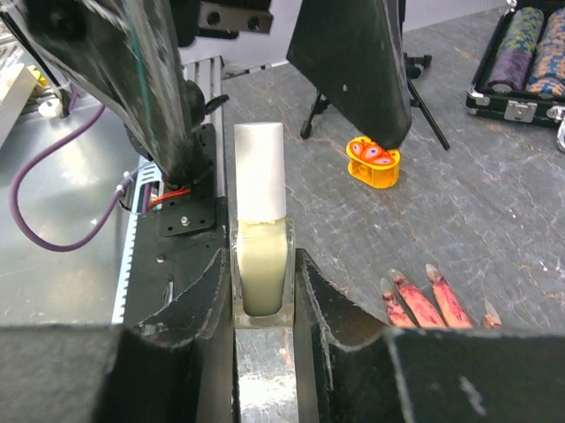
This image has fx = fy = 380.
1. Is the separation between the nails located at (x=425, y=304) and the camera under 70 cm? (Y/N)
Y
2. In terms of distance from the camera, does the spot at (x=486, y=310) exceed the spot at (x=58, y=346)? (Y/N)
Y
3. Now determine: the spot at (x=372, y=166) or the spot at (x=176, y=331), which is farther from the camera?
spot at (x=372, y=166)
4. Nearer to camera: the spot at (x=500, y=137), or the spot at (x=443, y=308)?
spot at (x=443, y=308)
